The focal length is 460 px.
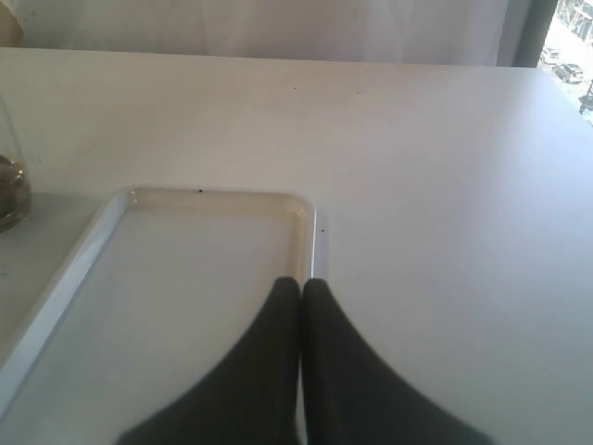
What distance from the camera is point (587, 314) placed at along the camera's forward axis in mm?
320

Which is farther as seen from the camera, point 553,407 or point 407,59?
point 407,59

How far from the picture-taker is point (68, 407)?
26.5 cm

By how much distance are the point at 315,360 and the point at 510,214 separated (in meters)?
0.382

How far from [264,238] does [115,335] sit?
135mm

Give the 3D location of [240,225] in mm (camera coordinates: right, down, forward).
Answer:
(-48, 20, 397)

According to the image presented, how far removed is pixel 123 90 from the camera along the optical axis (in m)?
0.636

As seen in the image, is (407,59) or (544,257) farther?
(407,59)

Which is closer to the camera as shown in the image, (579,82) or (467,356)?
(467,356)

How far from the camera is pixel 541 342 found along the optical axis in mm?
301

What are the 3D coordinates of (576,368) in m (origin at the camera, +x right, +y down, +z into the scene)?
(0.175, 0.103, 0.286)

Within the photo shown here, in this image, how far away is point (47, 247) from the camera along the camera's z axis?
37.2cm

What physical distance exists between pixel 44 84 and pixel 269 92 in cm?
31.7

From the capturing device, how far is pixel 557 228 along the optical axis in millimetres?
397

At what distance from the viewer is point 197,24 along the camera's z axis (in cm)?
72.2

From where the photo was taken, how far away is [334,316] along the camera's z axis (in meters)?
0.096

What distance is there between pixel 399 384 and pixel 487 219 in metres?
0.367
